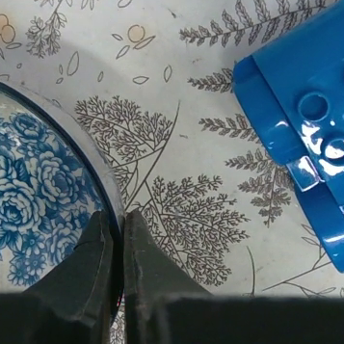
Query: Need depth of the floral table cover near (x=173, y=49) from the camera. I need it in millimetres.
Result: Approximately 175 millimetres
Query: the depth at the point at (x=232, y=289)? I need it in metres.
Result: Approximately 0.199 metres
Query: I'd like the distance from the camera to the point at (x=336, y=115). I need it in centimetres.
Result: Approximately 13.6 centimetres
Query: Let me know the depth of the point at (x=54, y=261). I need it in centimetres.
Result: Approximately 17.6 centimetres
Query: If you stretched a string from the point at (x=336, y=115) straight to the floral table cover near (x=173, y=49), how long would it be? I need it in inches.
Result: Approximately 2.9 inches
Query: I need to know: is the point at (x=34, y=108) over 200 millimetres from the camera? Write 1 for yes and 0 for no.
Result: 0
